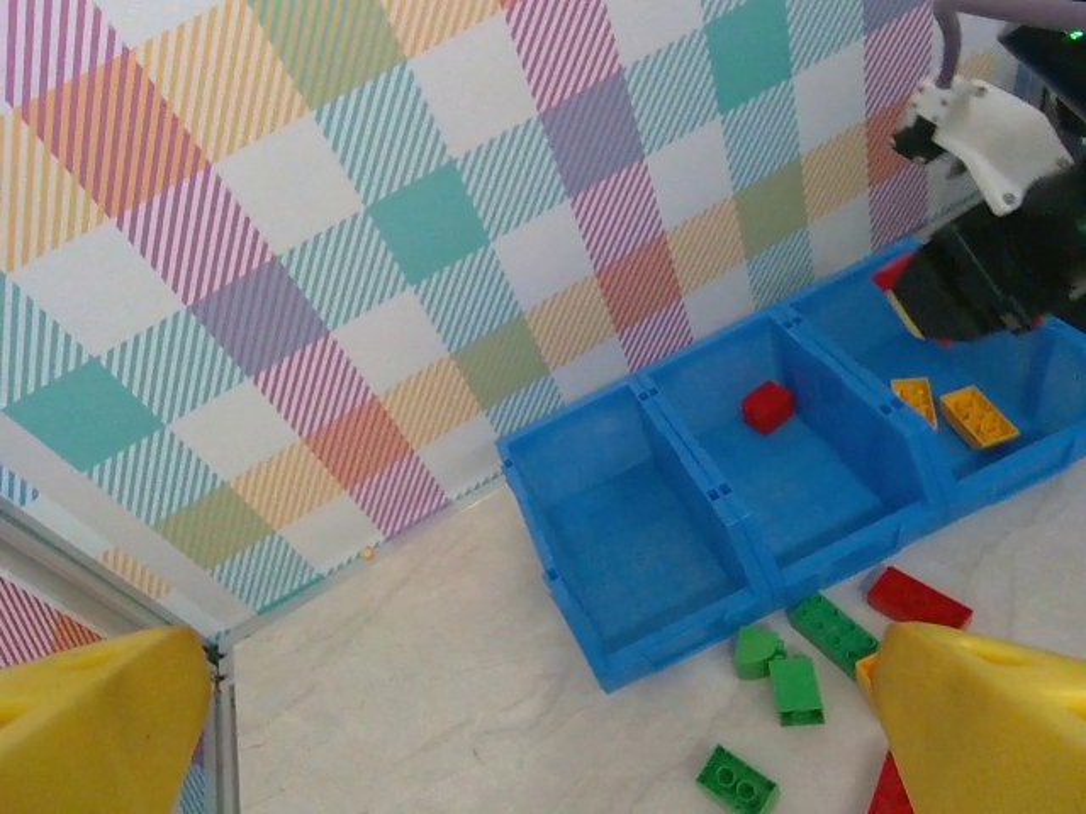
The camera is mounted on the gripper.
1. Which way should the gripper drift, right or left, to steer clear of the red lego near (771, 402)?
left
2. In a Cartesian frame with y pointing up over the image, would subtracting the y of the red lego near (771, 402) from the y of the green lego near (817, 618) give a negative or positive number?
negative
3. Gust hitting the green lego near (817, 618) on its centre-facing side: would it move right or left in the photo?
right
